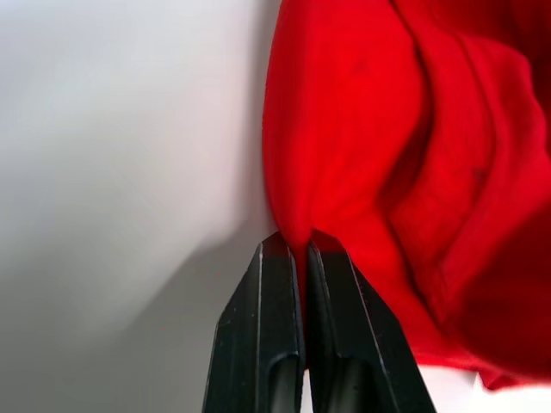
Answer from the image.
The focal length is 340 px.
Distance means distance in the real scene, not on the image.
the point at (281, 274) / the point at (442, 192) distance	0.079 m
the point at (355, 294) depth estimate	0.067 m
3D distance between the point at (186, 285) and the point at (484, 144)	0.120 m
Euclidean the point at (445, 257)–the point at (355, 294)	0.064 m
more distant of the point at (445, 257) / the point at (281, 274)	the point at (445, 257)
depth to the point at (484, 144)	0.128 m
